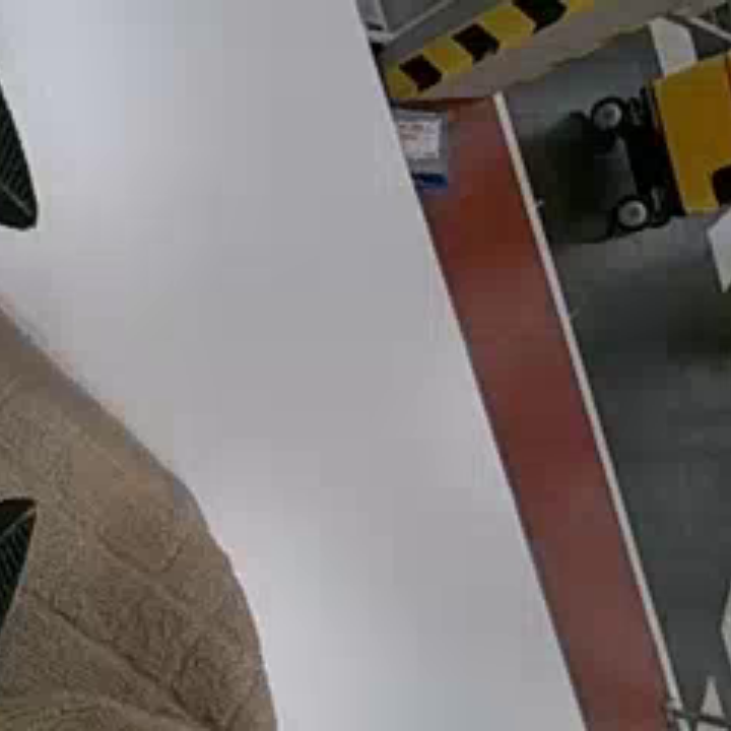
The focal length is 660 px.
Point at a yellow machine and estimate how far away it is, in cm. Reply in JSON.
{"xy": [692, 129], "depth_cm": 327.5}
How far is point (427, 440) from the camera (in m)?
0.435
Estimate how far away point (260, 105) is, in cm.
37.3
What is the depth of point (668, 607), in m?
3.150
